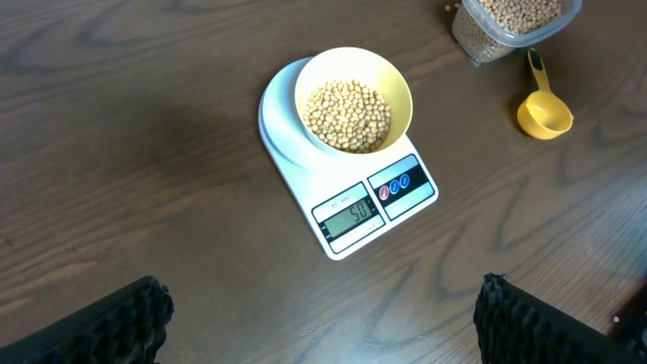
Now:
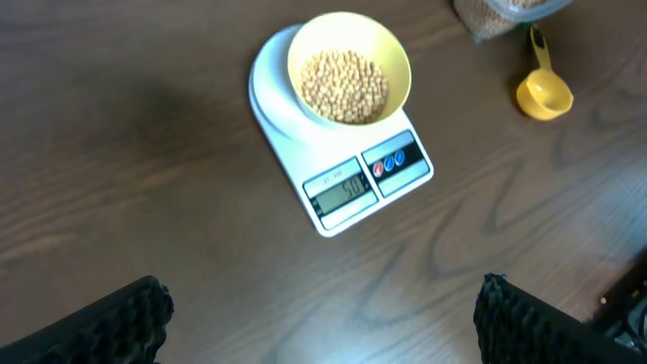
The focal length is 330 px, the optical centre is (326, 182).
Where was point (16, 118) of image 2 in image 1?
[44, 154]
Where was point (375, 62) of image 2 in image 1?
[378, 91]
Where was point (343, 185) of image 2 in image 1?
[350, 209]
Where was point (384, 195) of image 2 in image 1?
[391, 218]
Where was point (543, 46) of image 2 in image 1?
[541, 68]
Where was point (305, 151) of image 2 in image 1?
[313, 177]
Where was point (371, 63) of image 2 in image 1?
[374, 92]
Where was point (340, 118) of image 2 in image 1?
[345, 146]
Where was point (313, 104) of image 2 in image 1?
[320, 133]
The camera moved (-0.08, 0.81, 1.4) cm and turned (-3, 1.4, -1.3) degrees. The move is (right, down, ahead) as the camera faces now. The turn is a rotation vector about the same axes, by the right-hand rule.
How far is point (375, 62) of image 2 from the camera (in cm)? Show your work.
In image 1: (378, 91)
Lens distortion: small
Without the rotation = (378, 91) rotated by (3, -1.4, 1.3) degrees = (373, 74)
Parallax in y = 74 - 62 = 12 px
Pixels from centre = 74 - 182 = -108 px
Depth = (focal length * move down - pixels from centre * move ahead) / parallax = (330 * 0.81 - (-108) * 1.4) / 12 = (267.3 - (-151.2)) / 12 = 418.5 / 12 = 34.9 cm
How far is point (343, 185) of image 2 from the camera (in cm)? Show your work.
In image 1: (350, 209)
Lens distortion: small
Without the rotation = (350, 209) rotated by (3, -1.4, 1.3) degrees = (341, 192)
Parallax in y = 192 - 185 = 7 px, too small to triangulate
Depth: about 34.9 cm
